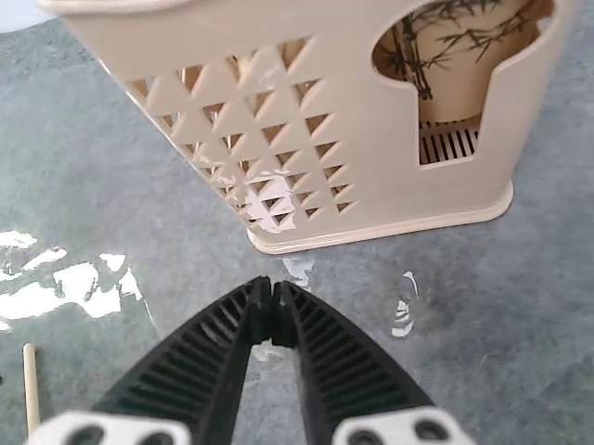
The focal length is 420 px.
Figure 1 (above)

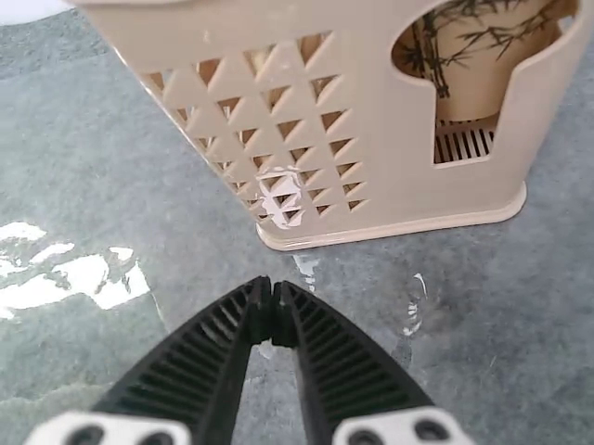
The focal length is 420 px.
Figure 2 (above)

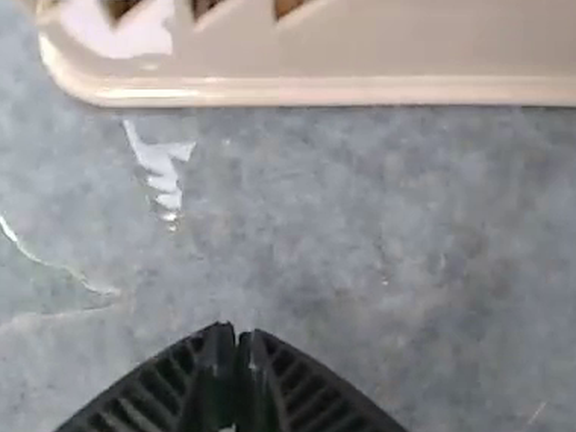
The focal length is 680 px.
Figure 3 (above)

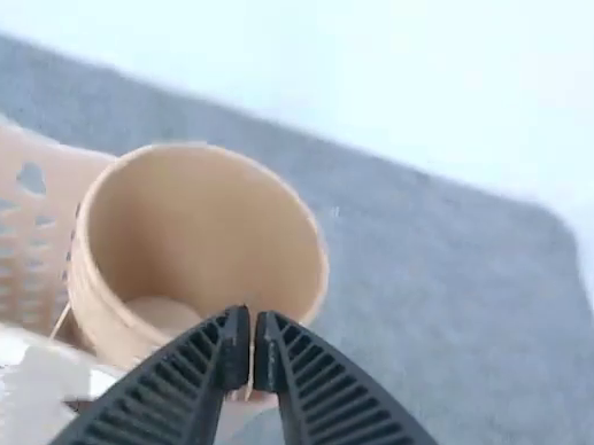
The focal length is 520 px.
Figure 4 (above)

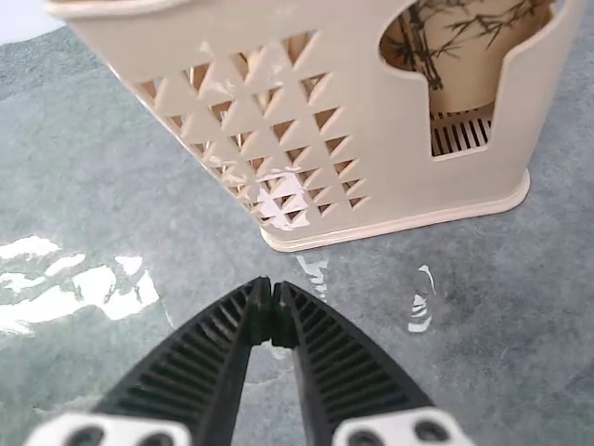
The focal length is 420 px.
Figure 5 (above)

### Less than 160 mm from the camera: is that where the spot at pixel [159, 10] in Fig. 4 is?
No.

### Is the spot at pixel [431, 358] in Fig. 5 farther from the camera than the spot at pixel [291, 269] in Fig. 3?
Yes.

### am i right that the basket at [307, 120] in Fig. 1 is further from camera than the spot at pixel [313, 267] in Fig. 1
No.

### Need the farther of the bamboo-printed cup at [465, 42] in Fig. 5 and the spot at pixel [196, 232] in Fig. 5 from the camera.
The spot at pixel [196, 232] in Fig. 5.

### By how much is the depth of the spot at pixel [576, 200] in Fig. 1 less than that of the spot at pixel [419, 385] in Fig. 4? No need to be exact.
185 mm.

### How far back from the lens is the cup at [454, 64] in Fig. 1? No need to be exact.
~132 mm.

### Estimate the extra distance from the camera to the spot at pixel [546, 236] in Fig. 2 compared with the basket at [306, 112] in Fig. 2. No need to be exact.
~64 mm.

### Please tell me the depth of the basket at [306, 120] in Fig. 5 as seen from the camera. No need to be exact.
~142 mm.

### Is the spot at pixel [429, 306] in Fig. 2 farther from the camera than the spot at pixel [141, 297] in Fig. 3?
Yes.

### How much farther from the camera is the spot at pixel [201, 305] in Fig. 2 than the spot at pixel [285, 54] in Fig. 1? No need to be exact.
115 mm.

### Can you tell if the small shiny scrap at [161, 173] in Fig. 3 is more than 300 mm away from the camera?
No.

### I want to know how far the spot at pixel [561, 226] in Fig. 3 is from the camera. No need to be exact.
~146 mm.

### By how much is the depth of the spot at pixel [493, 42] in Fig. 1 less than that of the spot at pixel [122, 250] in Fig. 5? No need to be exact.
147 mm.

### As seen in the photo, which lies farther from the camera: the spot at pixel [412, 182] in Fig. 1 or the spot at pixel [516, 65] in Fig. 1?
The spot at pixel [412, 182] in Fig. 1.

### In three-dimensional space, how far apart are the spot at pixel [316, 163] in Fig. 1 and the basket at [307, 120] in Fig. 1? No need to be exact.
~24 mm.

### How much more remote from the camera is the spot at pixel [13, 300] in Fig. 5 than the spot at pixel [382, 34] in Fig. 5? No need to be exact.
~157 mm.

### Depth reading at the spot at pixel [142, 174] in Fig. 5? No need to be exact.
~296 mm.

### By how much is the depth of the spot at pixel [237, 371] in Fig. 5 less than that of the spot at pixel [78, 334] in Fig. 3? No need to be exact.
45 mm.

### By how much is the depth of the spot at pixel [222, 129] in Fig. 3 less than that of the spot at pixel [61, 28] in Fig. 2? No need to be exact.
242 mm.

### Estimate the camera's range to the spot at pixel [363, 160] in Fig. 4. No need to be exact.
~508 mm.

